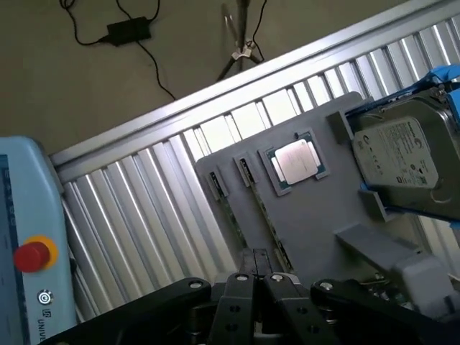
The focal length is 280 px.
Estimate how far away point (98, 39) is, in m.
1.13
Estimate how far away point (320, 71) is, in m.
0.33
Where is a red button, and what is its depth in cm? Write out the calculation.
Location: (31, 255)
Endpoints: (31, 242), (31, 272)
Span in the image = 272 - 242 = 30 px
Actual span: about 2.9 cm
Distance from the camera = focal length * actual span / span in the image = 280 * 2.9 / 30 = 27.1 cm
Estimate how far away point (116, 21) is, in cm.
113.0
